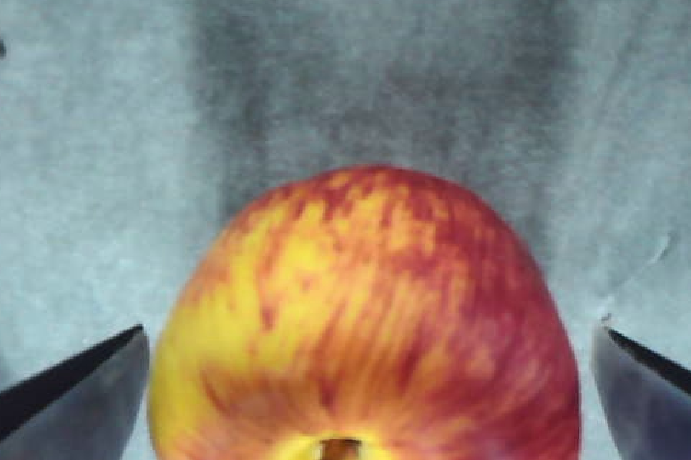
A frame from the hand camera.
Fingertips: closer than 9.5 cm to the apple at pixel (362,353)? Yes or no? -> yes
